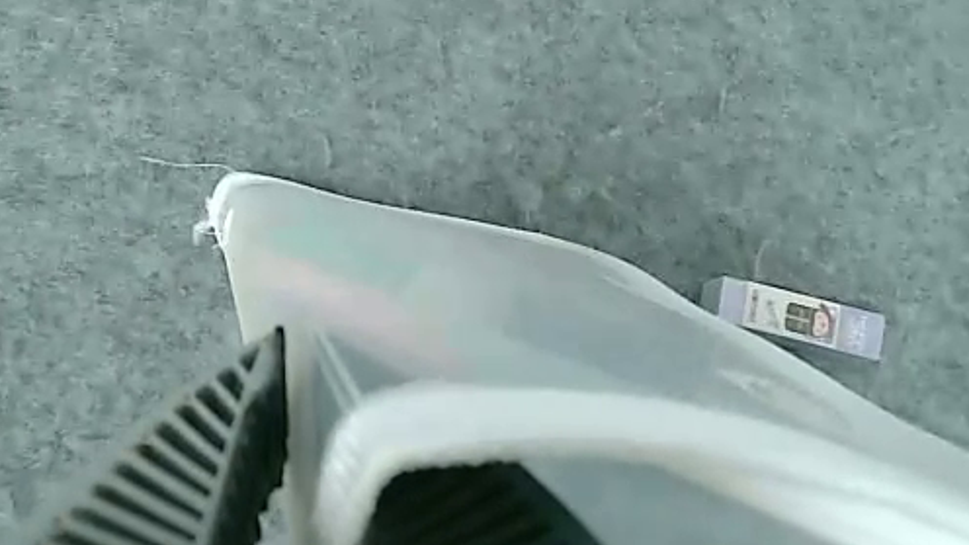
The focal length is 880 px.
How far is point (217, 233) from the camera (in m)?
0.320
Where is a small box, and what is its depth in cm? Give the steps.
Position in the image: (770, 311)
Edges: (701, 295), (882, 338)
Size in pixels = √((882 - 701)² + (338 - 295)²) = 186 px
Actual size ≈ 7.0 cm
Depth = focal length × actual size / size in pixels = 880 × 7.0 / 186 = 33.1 cm
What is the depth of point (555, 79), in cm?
34.9
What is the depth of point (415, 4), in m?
0.350
